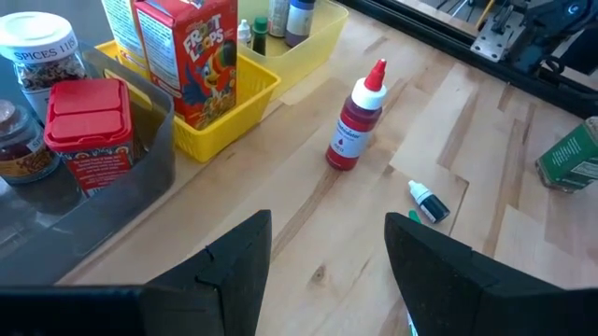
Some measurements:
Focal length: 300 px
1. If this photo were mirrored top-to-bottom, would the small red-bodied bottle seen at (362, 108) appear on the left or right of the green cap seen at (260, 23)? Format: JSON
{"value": "right"}
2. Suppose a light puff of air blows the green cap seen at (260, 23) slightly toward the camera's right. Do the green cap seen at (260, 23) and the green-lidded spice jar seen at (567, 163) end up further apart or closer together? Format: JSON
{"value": "closer together"}
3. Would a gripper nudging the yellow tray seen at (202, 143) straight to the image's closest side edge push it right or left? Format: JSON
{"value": "left"}
